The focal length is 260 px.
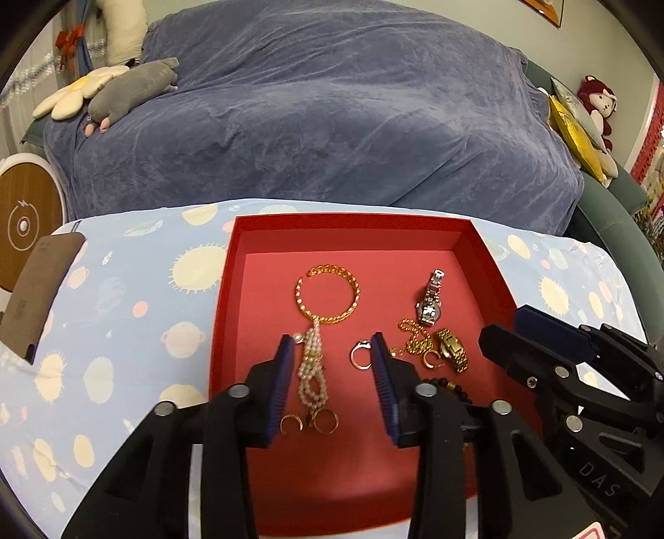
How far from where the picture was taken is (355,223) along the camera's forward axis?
237 mm

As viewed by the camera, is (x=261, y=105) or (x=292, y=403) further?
(x=261, y=105)

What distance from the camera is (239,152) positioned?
0.614m

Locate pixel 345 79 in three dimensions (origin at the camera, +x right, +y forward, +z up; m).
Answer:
(0.042, 0.731, 0.726)

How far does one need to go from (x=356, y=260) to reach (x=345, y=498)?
0.215 m

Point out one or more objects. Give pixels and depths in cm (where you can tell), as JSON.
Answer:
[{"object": "silver ring", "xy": [360, 355]}, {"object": "gold open bangle", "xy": [328, 297]}, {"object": "pearl strand", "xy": [313, 369]}, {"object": "pale blue cloth", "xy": [125, 299], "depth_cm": 20.3}, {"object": "gold watch", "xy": [452, 350], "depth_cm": 19.6}, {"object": "red tray", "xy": [224, 290], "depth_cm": 17.7}]

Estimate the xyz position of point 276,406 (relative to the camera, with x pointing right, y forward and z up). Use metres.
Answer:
(-0.019, 0.078, -0.043)

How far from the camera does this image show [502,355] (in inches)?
3.82

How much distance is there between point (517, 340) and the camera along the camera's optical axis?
9.1 cm

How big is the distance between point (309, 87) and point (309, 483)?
92.1 centimetres

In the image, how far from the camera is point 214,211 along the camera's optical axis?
0.288 meters

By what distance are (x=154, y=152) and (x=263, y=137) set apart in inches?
13.90

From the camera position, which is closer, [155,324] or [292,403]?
[292,403]

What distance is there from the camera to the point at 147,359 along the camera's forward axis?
17.4 cm

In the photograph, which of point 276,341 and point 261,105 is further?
point 261,105

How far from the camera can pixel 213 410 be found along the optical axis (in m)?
0.067

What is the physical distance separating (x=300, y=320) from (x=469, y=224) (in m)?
0.199

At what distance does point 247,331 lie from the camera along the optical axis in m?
0.202
